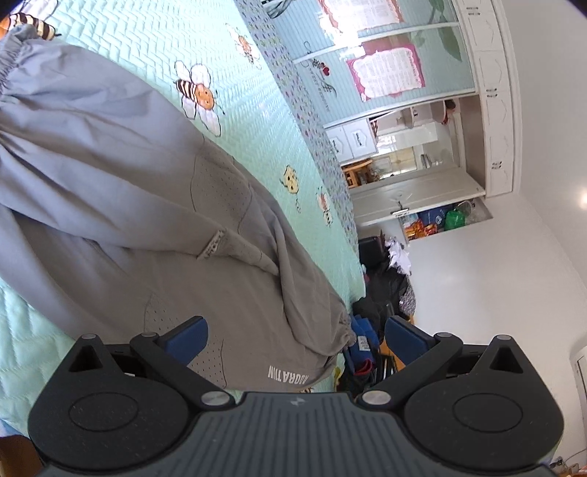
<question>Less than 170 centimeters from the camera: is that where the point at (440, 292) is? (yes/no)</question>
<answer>No.</answer>
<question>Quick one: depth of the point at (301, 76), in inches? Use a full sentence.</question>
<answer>The point at (301, 76) has a depth from the camera of 80.5 inches.</answer>
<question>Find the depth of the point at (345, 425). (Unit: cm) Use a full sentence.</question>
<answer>Along the camera's viewing axis, the point at (345, 425) is 5.0 centimeters out.</answer>
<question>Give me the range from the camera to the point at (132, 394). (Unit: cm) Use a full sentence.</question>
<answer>Relative to the camera, the point at (132, 394) sits at a depth of 5.4 centimeters.</answer>
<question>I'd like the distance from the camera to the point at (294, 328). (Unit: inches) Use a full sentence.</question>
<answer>The z-distance from the camera to the point at (294, 328) is 16.6 inches.</answer>
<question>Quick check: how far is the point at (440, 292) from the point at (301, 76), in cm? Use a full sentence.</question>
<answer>As the crow flies, the point at (440, 292) to the point at (301, 76) is 229.3 centimeters.</answer>
